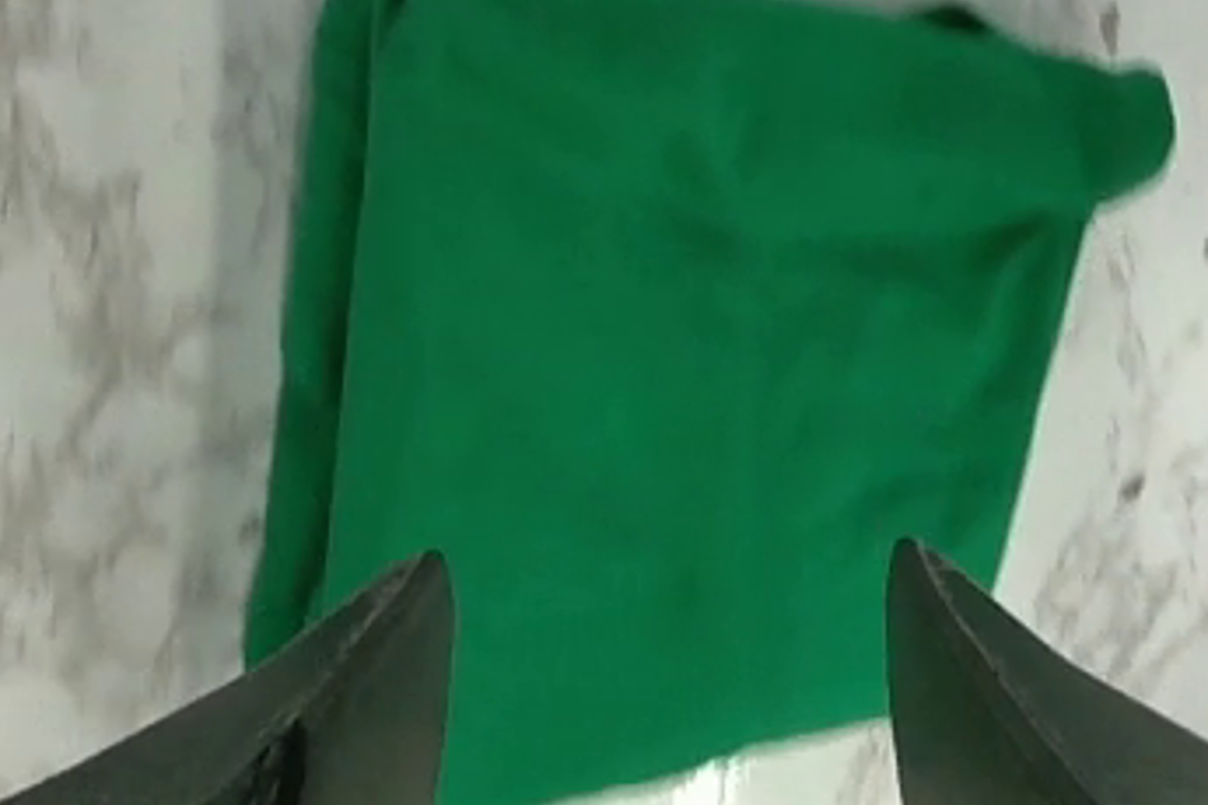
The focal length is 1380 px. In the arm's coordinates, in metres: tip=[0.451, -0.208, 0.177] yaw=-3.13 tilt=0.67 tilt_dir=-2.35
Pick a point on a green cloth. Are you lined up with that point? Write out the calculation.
Green cloth: at (677, 288)
Spot straight below the gripper: (276, 199)
Gap right in the image ≈ 0.073 m
Gap up in the image ≈ -0.021 m
Image right, in the arm's axes = (cos(yaw), sin(yaw)) = (cos(-3.13), sin(-3.13)) = (-1.000, -0.012)
Image up, in the arm's axes = (-sin(yaw), cos(yaw)) = (0.012, -1.000)
Move = gap right × image right + gap up × image up = 0.073 × (-1.000, -0.012) + (-0.021) × (0.012, -1.000) = (-0.073, 0.020) m
Target = tip + move = (0.451, -0.208) + (-0.073, 0.020) = (0.378, -0.188) m
Length of the move = √((-0.073)² + 0.020²) = 0.076 m
Lined up (within 0.02 m)? 0.076 ≥ 0.02, so no
